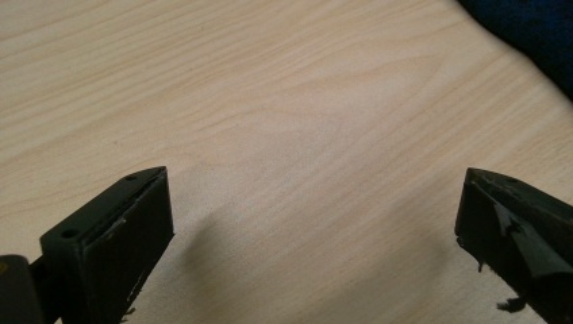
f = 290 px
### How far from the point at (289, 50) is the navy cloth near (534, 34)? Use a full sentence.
A straight line from the navy cloth near (534, 34) to the point at (289, 50) would be 109 mm long.

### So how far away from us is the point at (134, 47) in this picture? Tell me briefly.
The point at (134, 47) sits 148 mm from the camera.

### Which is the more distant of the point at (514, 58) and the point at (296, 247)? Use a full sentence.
Depth comparison of the point at (514, 58) and the point at (296, 247): the farther is the point at (514, 58).

